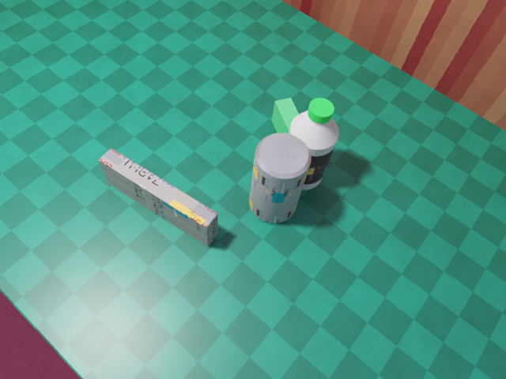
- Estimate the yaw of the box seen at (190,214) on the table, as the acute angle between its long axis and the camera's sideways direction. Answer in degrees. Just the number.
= 33
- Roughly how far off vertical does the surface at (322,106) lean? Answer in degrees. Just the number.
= 90
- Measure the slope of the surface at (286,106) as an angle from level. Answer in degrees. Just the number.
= 0
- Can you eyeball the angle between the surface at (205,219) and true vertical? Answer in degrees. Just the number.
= 90
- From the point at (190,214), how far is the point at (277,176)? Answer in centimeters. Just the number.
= 11.9
